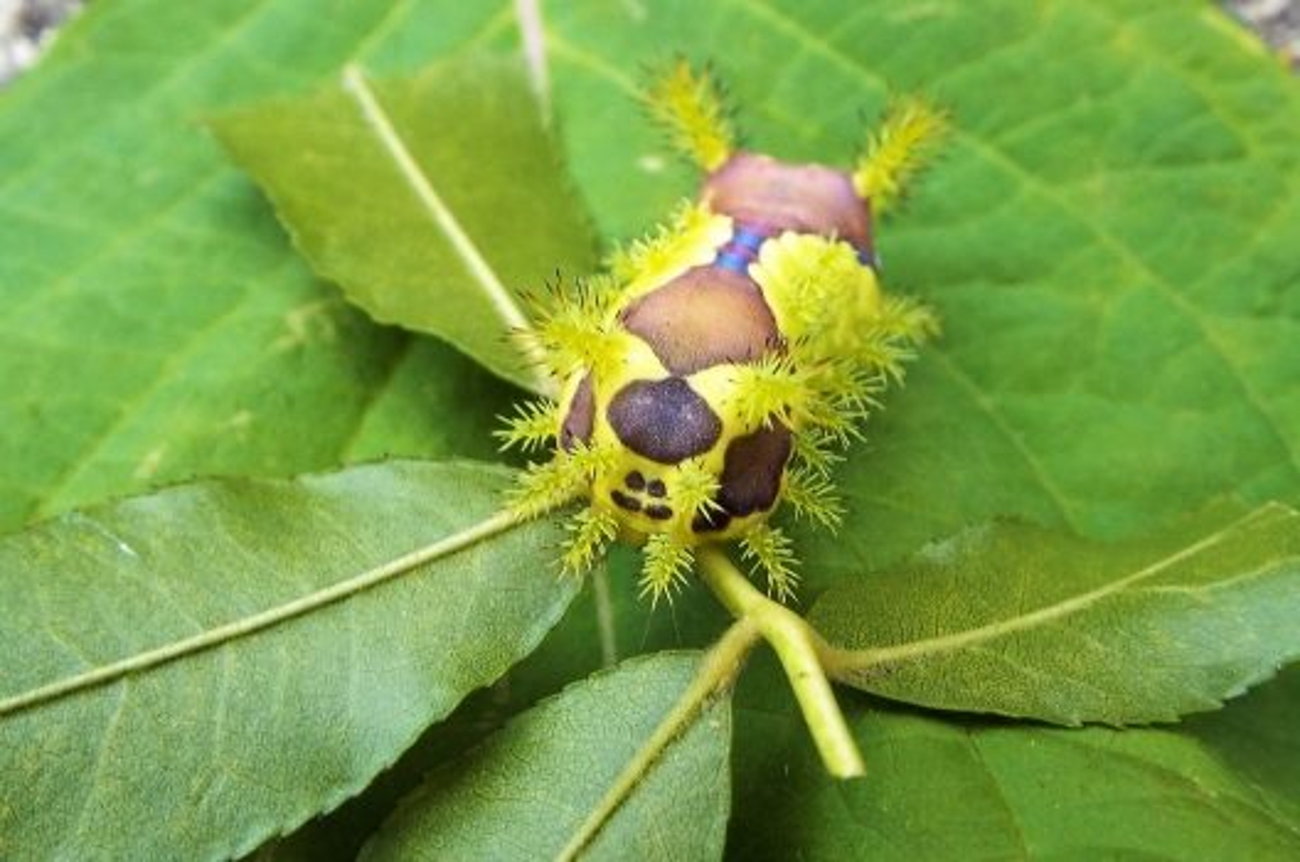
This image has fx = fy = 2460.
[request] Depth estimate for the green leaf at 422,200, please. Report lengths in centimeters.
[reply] approx. 10.6 centimetres
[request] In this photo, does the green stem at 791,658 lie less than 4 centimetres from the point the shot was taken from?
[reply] no
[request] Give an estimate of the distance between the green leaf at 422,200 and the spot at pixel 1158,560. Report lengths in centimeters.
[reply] approx. 3.6 centimetres
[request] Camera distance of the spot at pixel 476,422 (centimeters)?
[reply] approx. 10.3 centimetres
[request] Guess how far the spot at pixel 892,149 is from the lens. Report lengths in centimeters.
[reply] approx. 10.4 centimetres
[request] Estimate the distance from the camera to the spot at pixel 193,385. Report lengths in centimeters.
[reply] approx. 10.6 centimetres
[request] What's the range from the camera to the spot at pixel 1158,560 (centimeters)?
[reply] approx. 8.9 centimetres
